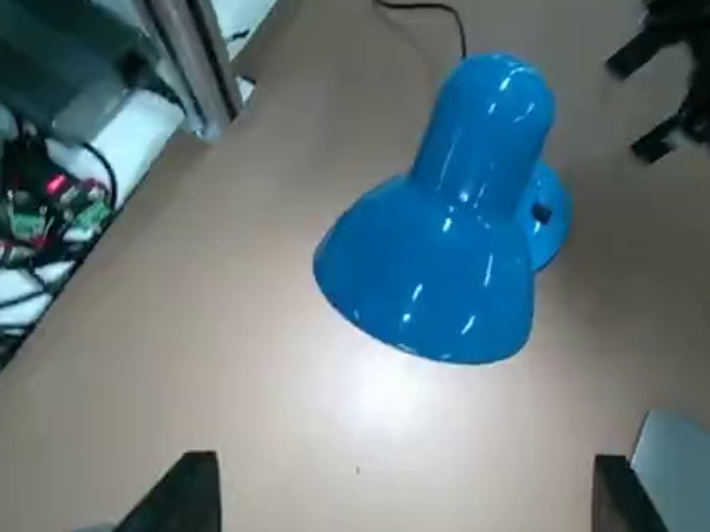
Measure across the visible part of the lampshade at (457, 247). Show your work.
Actual span ≈ 11.7 cm
Edges: (384, 341), (547, 133)
Span in pixels = √((547 − 384)² + (341 − 133)²) = 264 px
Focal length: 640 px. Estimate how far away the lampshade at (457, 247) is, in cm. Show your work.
Distance from the camera = focal length × actual span / span in pixels = 640 × 11.7 / 264 = 28.4 cm
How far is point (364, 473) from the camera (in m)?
0.530
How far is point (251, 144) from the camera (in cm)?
60.6
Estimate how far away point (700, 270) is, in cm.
62.2
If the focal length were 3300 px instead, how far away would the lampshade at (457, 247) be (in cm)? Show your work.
Distance from the camera = focal length × actual span / span in pixels = 3300 × 11.7 / 264 = 146.2 cm
